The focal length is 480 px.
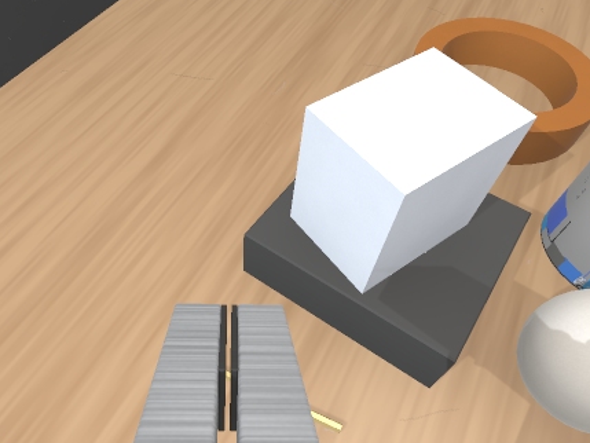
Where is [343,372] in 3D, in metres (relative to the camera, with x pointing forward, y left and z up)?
(0.199, -0.019, -0.063)

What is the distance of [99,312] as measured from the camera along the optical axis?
0.20 meters

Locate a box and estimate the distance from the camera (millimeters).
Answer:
(406, 301), 188 millimeters

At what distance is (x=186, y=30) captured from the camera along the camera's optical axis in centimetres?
33.8

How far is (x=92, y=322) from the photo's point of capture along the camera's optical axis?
20.0 cm

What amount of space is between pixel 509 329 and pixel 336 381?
0.270ft

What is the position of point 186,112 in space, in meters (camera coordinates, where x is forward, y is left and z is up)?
(0.287, 0.066, 0.065)

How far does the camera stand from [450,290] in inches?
7.61

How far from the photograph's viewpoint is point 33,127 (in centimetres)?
26.8

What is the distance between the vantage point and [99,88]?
0.963ft

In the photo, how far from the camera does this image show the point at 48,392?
18.0 centimetres

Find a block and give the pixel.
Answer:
(400,163)

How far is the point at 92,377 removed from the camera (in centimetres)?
18.6
